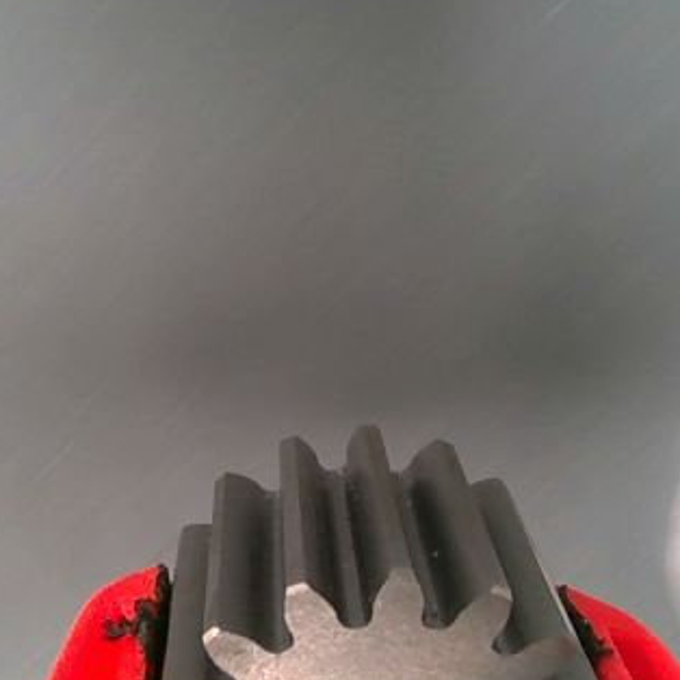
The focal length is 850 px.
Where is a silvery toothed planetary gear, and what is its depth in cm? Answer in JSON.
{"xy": [382, 670], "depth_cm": 7.3}
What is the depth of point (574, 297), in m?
0.14
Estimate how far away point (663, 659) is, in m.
0.07
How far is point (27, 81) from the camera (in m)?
0.12
